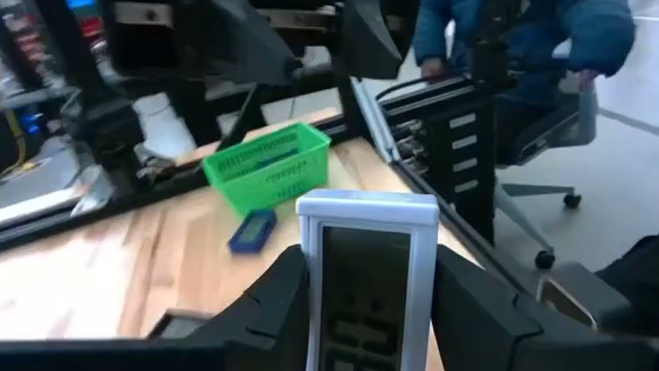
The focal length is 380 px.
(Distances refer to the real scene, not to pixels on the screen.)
Between the point at <654, 109> and the point at <295, 309>, the distance is 107.1 inches.
Relative to the point at <295, 309>, the point at <304, 241> is further back by 1.0 inches.
The segment joining the point at <304, 241> and the point at <609, 4> has a length of 42.4 inches.
Relative to the camera, the point at <297, 255> sits at a depth of 3.7 inches.
The real-world distance between the point at <297, 255> and the point at <430, 82> is approximately 25.3 inches.
The distance between the camera and the point at <338, 349> comes out to 3.9 inches.
